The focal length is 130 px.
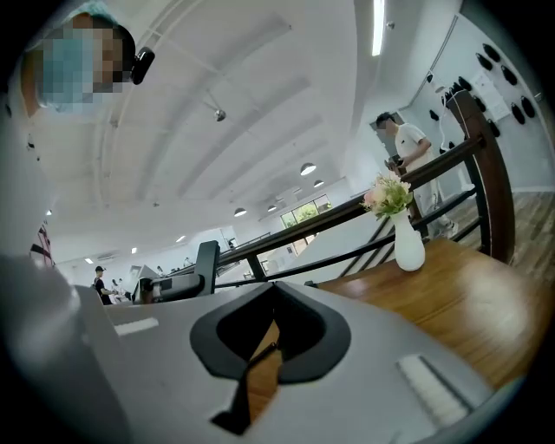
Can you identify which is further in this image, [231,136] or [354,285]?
[231,136]

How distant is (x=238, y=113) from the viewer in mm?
2863

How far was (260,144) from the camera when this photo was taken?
4462 millimetres

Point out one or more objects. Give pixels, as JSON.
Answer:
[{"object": "handset", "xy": [205, 265]}]

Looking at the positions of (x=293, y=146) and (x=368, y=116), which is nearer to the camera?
(x=368, y=116)

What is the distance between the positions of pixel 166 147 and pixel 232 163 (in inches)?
97.91

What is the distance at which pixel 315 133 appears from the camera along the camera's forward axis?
4520mm

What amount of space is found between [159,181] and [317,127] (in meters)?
6.187

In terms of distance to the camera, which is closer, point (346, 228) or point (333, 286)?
point (333, 286)

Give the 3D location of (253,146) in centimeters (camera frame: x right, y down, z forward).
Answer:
(-75.3, -268.7, 441.8)

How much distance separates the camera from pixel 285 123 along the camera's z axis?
3840 millimetres

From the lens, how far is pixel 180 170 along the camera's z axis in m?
3.832

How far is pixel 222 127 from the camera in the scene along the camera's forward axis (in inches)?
121.70

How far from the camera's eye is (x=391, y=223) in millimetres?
1585

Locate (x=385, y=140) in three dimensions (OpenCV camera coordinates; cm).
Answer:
(282.0, -200.5, 241.3)

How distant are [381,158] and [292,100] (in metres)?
2.897

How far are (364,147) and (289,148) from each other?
3007mm

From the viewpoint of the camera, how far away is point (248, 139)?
157.31 inches
